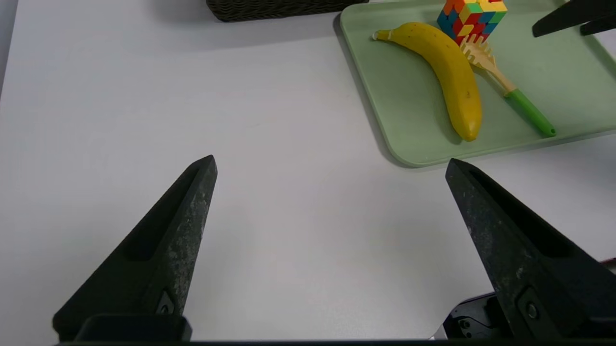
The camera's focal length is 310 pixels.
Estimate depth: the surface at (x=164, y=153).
Roughly 0.341 metres from the viewpoint.
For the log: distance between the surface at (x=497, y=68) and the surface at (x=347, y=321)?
Close to 0.397 metres.
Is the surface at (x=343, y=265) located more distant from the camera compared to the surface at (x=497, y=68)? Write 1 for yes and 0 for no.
0
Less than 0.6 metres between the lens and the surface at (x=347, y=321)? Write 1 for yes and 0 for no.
1
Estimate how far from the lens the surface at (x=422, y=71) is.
The depth is 0.419 metres.
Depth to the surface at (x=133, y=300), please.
Its depth is about 0.065 metres.
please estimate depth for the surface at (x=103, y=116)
That's 0.354 metres.
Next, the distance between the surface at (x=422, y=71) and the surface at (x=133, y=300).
Approximately 0.437 metres.
